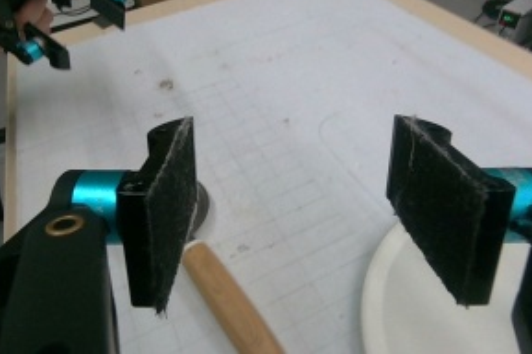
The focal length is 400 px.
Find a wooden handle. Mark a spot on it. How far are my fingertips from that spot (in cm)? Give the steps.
Where the fingertips would meet: pixel (284, 155), depth ≈ 11.2 cm
Wooden handle: pixel (240, 319), depth ≈ 24.3 cm
Ahead = object depth - fingertip depth = 24.3 - 11.2 = 13.1 cm
Right of the fingertips ≈ -1.6 cm
Down from the fingertips ≈ 10.8 cm
Total distance = √(ahead² + right² + down²) = √(13.1² + (-1.6)² + 10.8²) = 17.1 cm
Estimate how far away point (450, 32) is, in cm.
49.6
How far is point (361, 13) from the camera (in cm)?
54.8
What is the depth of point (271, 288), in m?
0.274
